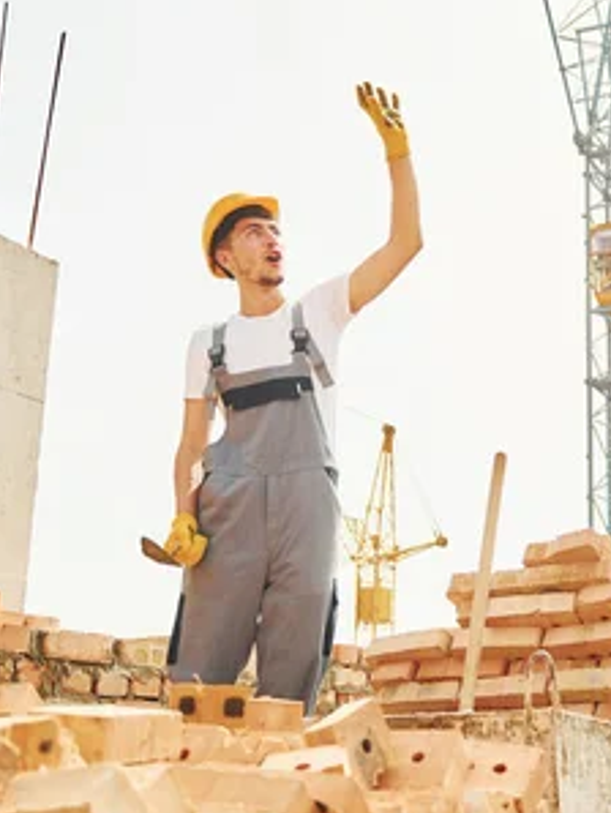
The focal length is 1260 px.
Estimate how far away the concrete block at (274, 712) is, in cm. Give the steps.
Opposite edges: (244, 713), (304, 717)
Physical size ≈ 13.1 cm
Size in the image = √((304 - 244)² + (717 - 713)²) = 60 px
Depth = focal length · physical size / size in the image = 1260 · 13.1 / 60 = 275.1 cm
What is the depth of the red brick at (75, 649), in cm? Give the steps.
Opposite edges: (42, 643), (114, 651)
Physical size ≈ 24.3 cm
Size in the image = √((114 - 42)² + (651 - 643)²) = 72 px
Depth = focal length · physical size / size in the image = 1260 · 24.3 / 72 = 425.2 cm
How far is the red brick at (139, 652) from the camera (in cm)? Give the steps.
Opposite edges: (115, 650), (167, 652)
Physical size ≈ 18.2 cm
Size in the image = √((167 - 115)² + (652 - 650)²) = 52 px
Depth = focal length · physical size / size in the image = 1260 · 18.2 / 52 = 441.0 cm
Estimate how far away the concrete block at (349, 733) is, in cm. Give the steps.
Opposite edges: (368, 697), (368, 787)
Physical size ≈ 18.8 cm
Size in the image = 787 - 697 = 90 px
Depth = focal length · physical size / size in the image = 1260 · 18.8 / 90 = 263.2 cm
